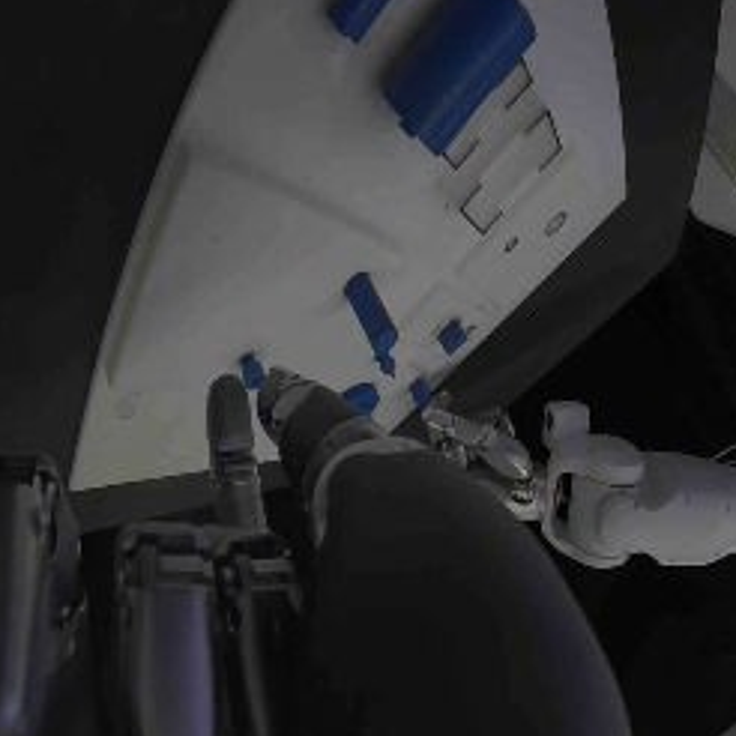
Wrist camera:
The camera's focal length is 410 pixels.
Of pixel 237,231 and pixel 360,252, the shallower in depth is pixel 237,231.
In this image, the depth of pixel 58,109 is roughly 10.5 cm.
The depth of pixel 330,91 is 15.6 cm.
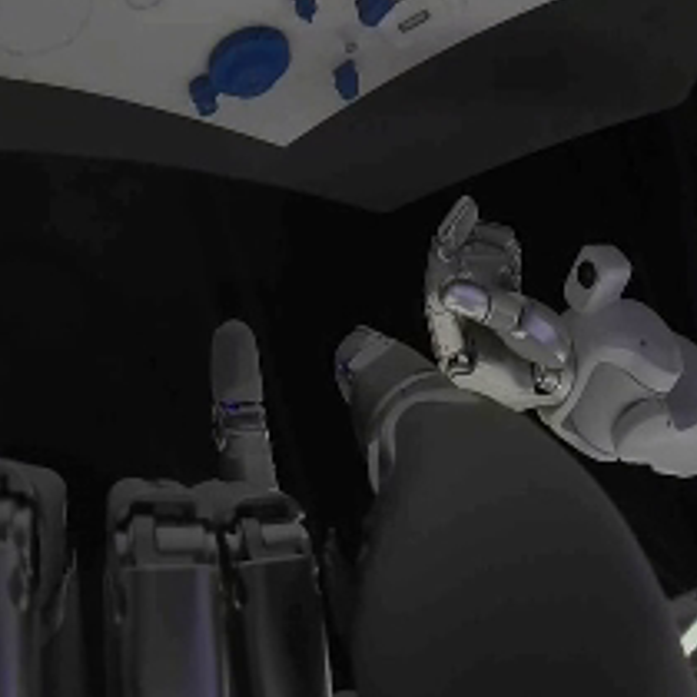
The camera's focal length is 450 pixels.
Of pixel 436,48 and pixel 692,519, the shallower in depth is pixel 436,48.
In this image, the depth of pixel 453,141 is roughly 60.7 cm.
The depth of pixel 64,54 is 22.6 cm.
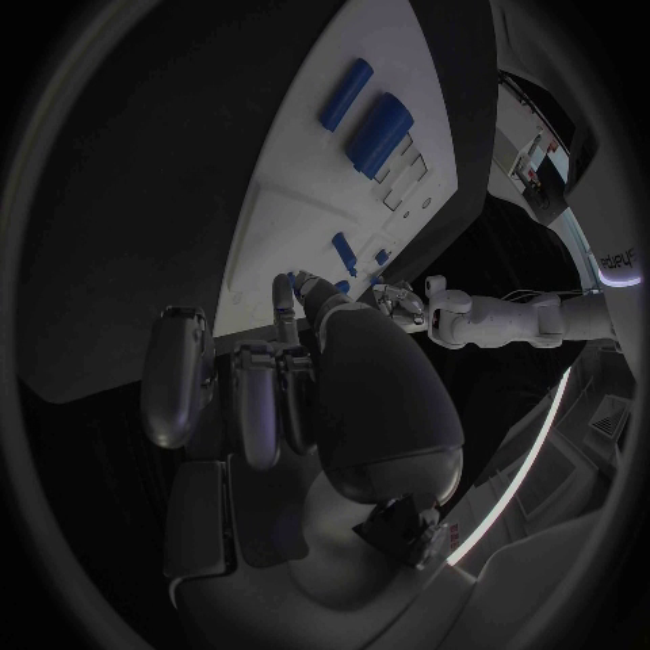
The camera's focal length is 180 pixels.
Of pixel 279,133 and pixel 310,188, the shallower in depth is pixel 279,133.
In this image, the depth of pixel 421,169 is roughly 17.6 cm.
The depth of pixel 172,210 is 10.8 cm.
